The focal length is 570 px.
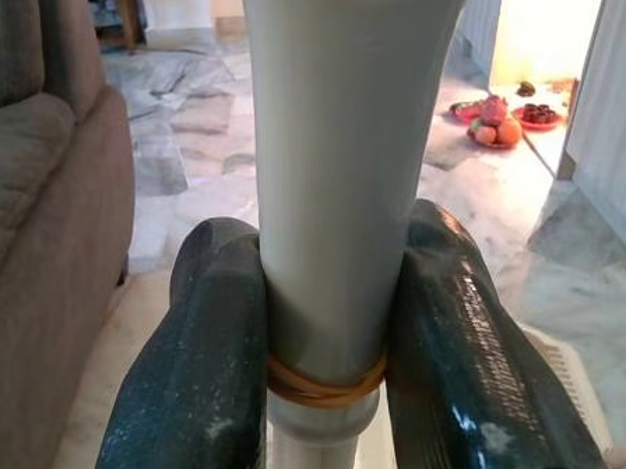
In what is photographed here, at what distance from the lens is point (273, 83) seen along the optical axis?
6.5 centimetres

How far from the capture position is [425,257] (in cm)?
8.3

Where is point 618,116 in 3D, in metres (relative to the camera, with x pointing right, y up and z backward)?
(0.710, 0.277, -1.365)

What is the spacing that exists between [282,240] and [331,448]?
46 mm

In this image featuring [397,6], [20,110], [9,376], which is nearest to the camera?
[397,6]

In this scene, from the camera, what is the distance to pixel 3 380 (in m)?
0.596

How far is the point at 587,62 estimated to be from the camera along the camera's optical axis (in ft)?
4.878

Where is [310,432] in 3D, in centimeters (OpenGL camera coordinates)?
(-0.1, -3.3, -9.7)

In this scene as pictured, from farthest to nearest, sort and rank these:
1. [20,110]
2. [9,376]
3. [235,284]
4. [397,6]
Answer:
[20,110]
[9,376]
[235,284]
[397,6]

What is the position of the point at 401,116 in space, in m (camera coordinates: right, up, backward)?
(0.010, 0.014, -0.066)

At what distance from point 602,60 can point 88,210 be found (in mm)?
1237

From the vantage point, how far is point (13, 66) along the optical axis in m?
0.837

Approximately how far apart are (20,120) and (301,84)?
2.901 ft

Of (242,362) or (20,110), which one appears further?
(20,110)

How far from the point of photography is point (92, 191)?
36.57 inches

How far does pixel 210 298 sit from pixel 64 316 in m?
0.824

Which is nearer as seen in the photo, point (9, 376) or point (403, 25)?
point (403, 25)

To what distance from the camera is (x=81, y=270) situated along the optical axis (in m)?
0.881

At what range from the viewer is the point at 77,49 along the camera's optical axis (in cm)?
94.5

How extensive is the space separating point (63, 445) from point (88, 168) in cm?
48.7

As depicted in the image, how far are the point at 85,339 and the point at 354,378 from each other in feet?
3.049

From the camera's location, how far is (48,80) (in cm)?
90.4

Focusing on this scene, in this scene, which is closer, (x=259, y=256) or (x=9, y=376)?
(x=259, y=256)
